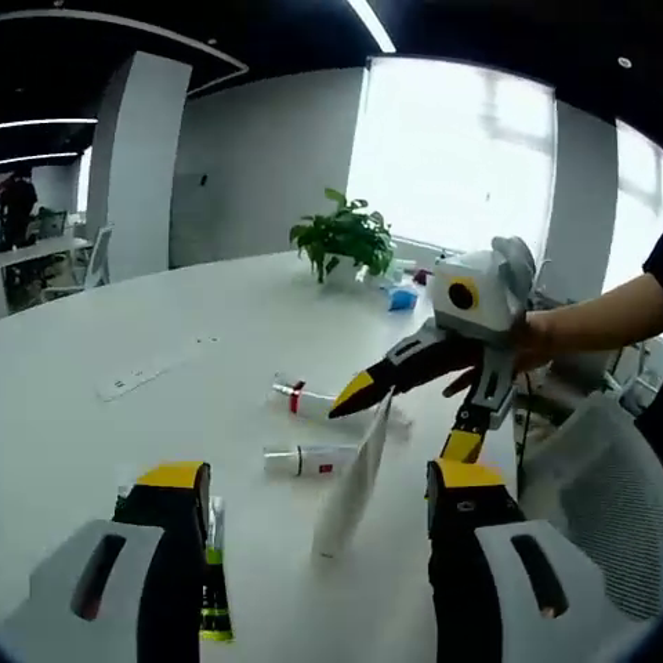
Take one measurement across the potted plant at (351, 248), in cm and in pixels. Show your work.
True size ≈ 33.4 cm
Edges: (312, 215), (380, 274)
Size in pixels = √((380 - 312)² + (274 - 215)²) = 90 px
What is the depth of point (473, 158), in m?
1.837
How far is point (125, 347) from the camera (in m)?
0.489
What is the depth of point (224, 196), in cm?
296.0
